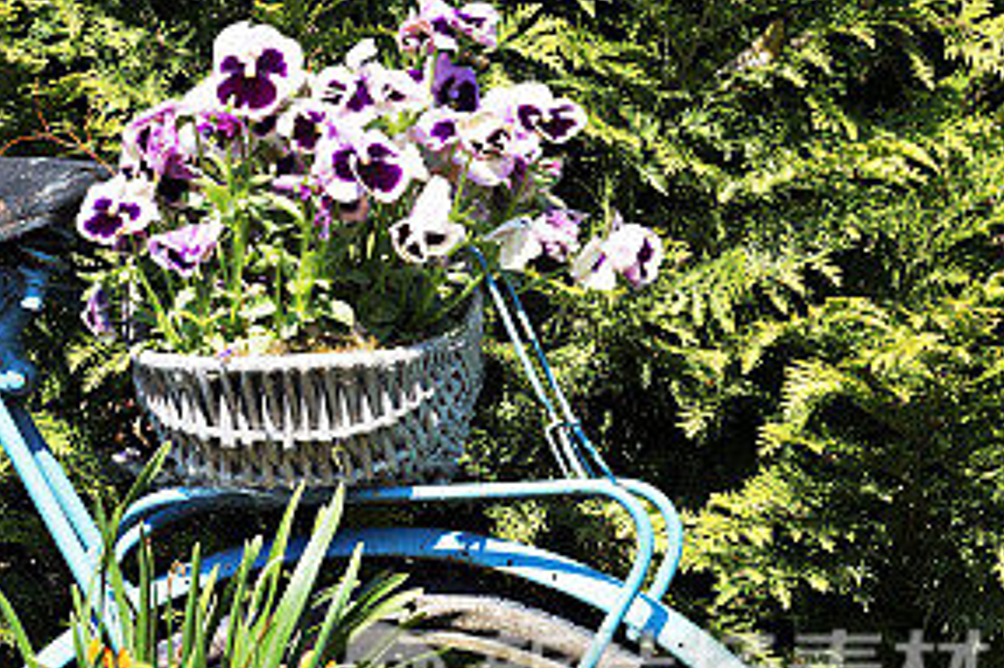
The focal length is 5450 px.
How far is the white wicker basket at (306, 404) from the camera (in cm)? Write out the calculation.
Endpoints: (149, 422), (483, 368)
True span ≈ 36.7 cm
Span in pixels = sqrt((483 - 149)^2 + (422 - 368)^2) = 338 px
Distance from the camera = focal length * true span / span in pixels = 5450 * 36.7 / 338 = 591.8 cm
